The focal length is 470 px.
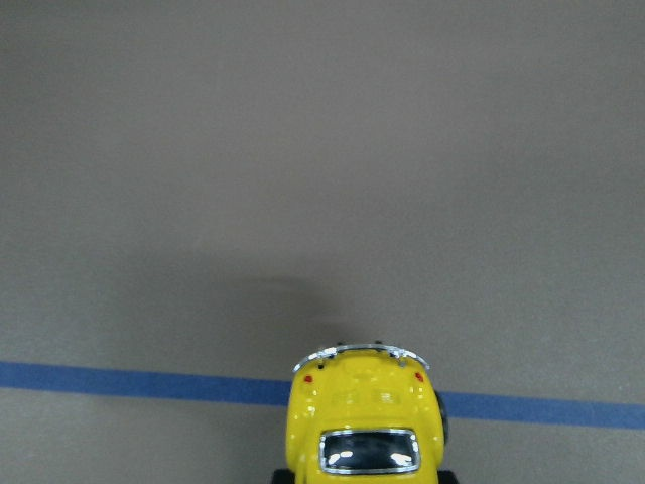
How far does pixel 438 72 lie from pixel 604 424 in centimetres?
15.1

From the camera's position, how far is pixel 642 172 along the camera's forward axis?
17.9cm

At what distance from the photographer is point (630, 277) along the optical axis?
18.0cm

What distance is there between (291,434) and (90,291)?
0.101 metres

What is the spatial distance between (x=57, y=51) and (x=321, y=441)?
16.5 cm

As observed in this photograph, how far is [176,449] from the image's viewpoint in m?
0.178

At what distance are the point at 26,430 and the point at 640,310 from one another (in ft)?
0.790

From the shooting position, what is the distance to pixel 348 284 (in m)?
0.177

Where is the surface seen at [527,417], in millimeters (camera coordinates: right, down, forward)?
(80, 69, 180)

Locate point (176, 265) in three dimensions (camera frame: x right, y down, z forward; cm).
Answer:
(-5.5, 1.0, 17.6)

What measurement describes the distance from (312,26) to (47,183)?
0.378 feet

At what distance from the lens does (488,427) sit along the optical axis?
0.591 ft

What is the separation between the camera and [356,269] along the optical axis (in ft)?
0.582

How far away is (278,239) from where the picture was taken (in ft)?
0.579

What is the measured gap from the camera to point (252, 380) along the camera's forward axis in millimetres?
177

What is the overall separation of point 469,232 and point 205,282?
10.2 centimetres

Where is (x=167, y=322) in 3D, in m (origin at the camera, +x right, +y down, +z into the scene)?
(-0.059, 0.031, 0.176)

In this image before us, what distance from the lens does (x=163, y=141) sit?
174 millimetres
